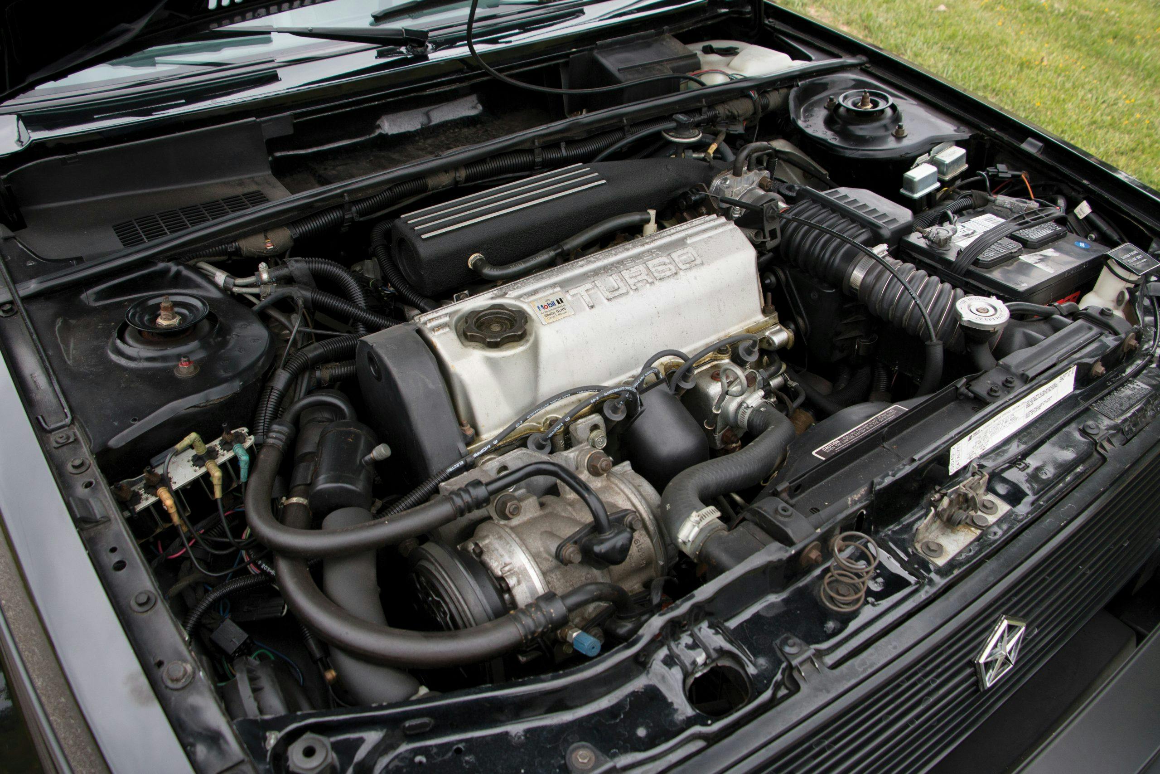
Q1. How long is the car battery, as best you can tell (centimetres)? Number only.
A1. 24

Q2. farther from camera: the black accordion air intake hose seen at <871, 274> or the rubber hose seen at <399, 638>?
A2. black accordion air intake hose

